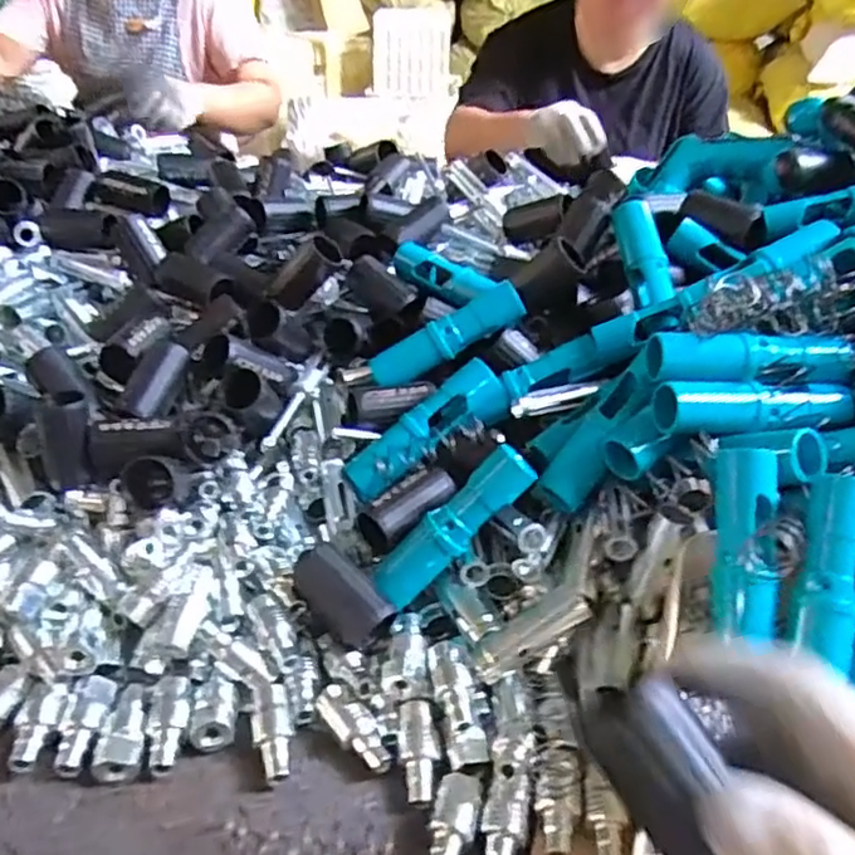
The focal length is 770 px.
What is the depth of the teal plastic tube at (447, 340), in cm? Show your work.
Edge pixels: (372, 379), (520, 296)
Actual size: about 12.5 cm
Size in pixels = sqrt((520 - 372)^2 + (379 - 296)^2) = 170 px
Depth = focal length * actual size / size in pixels = 770 * 12.5 / 170 = 56.6 cm
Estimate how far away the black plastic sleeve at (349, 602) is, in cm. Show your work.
Edge pixels: (300, 556), (376, 633)
Actual size: about 6.4 cm
Size in pixels = sqrt((376 - 300)^2 + (633 - 556)^2) = 108 px
Depth = focal length * actual size / size in pixels = 770 * 6.4 / 108 = 45.6 cm
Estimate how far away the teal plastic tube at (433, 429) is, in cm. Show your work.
Edge pixels: (352, 489), (500, 378)
Actual size: about 12.7 cm
Size in pixels = sqrt((500 - 352)^2 + (489 - 378)^2) = 185 px
Depth = focal length * actual size / size in pixels = 770 * 12.7 / 185 = 52.9 cm
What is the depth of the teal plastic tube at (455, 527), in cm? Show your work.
Edge pixels: (380, 594), (524, 459)
Actual size: about 12.0 cm
Size in pixels = sqrt((524 - 380)^2 + (594 - 459)^2) = 197 px
Depth = focal length * actual size / size in pixels = 770 * 12.0 / 197 = 46.9 cm
